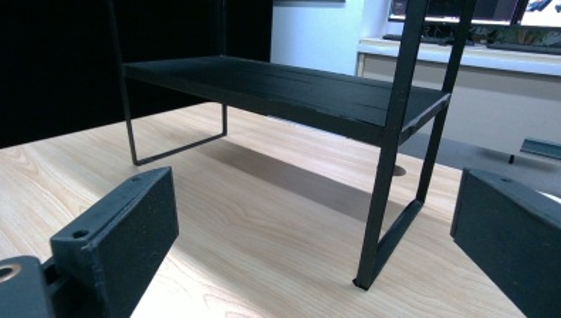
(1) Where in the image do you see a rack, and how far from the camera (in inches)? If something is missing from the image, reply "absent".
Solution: (298, 95), 14.4 inches
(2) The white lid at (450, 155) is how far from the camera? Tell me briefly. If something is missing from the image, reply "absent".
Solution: absent
